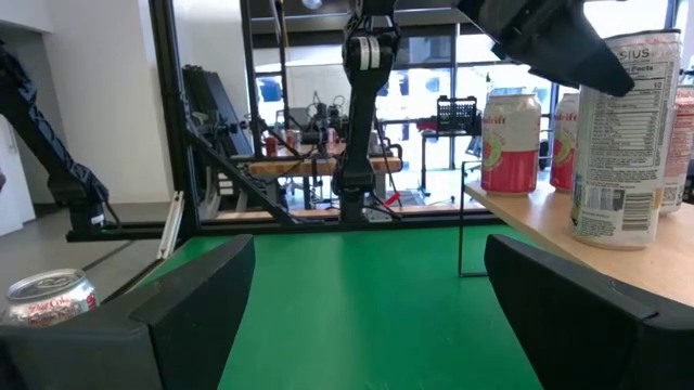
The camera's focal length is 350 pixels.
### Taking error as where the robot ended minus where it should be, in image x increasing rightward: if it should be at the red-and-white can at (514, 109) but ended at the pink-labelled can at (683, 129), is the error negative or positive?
positive

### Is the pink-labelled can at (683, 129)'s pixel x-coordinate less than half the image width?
no

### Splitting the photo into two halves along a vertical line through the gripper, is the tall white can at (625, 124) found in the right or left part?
right

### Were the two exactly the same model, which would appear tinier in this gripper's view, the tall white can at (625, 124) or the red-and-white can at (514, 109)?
the red-and-white can

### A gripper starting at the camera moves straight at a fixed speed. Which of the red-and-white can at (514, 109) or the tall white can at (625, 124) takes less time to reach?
the tall white can

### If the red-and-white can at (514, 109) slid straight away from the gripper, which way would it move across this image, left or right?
right

